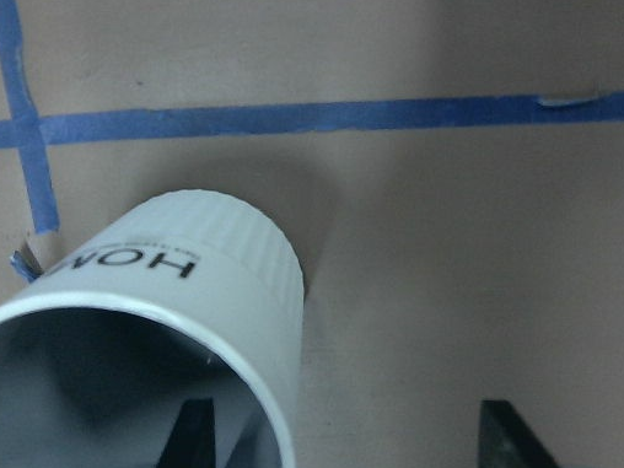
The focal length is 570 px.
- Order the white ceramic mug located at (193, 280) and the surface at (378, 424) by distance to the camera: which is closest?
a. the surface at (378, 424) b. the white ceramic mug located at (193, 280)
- b
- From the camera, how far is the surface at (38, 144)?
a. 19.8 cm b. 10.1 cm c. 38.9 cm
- a
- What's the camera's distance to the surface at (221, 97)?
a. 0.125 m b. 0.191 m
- b
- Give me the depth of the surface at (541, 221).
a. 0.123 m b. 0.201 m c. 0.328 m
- b
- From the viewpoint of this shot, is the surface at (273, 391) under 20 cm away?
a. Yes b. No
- a
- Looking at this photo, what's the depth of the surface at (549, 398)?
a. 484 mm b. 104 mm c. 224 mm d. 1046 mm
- c
